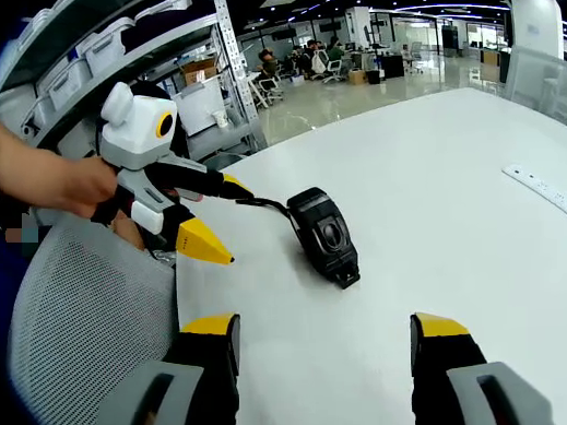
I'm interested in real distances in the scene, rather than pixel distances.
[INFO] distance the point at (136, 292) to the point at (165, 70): 2.136 metres
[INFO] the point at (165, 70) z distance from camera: 1.626 metres
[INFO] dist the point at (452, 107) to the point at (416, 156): 0.372 metres
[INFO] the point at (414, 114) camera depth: 0.534 metres
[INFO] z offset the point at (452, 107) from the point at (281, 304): 0.274 metres
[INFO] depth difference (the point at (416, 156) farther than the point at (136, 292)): 0.111 metres
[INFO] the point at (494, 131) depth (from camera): 0.368 metres
